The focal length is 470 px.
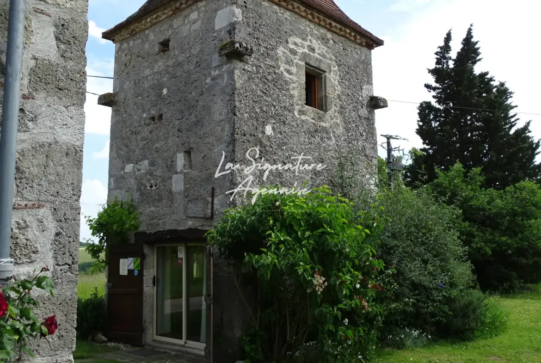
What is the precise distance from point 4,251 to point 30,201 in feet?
0.81

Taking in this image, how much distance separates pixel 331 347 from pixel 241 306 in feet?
4.38

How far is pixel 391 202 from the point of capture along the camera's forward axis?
771 cm

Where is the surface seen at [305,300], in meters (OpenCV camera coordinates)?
(0.42, 1.45, 5.71)

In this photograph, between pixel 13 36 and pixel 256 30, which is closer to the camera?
pixel 13 36

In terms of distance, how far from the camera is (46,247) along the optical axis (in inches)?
80.4

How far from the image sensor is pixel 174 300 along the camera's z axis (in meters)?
7.54

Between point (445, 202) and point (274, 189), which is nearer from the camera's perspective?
point (274, 189)

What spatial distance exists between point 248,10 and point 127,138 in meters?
3.10

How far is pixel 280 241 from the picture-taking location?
5527mm

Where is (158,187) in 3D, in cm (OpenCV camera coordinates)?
(-179, 9, 756)

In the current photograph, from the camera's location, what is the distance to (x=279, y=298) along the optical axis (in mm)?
6082

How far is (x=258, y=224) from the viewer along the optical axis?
5.63 meters

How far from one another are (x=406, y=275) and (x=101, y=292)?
6.63 meters

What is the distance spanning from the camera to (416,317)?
287 inches

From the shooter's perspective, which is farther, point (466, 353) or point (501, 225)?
point (501, 225)

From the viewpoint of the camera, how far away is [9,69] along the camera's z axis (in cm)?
192

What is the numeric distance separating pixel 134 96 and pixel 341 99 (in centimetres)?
365

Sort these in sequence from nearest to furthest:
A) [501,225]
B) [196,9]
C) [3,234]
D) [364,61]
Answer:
1. [3,234]
2. [196,9]
3. [364,61]
4. [501,225]

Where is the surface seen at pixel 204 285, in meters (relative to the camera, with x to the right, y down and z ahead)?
(-0.99, 1.57, 7.10)

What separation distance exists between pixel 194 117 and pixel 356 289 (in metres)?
3.44

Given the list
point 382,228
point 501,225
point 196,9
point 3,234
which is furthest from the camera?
point 501,225

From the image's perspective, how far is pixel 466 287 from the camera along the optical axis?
25.8ft
